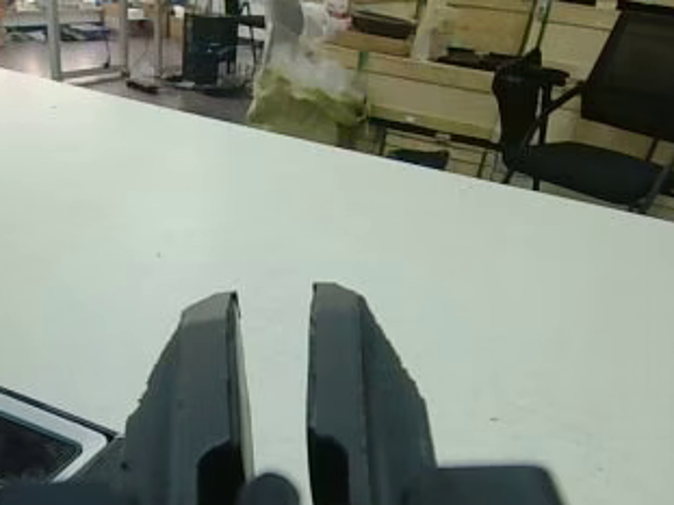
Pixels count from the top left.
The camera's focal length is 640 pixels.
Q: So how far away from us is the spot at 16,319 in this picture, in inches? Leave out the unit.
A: 12.6
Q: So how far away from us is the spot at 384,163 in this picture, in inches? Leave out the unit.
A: 27.9
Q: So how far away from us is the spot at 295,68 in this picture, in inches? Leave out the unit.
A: 102.9
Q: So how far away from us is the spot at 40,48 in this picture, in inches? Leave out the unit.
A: 155.3
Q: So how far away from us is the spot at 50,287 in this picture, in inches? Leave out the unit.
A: 14.0
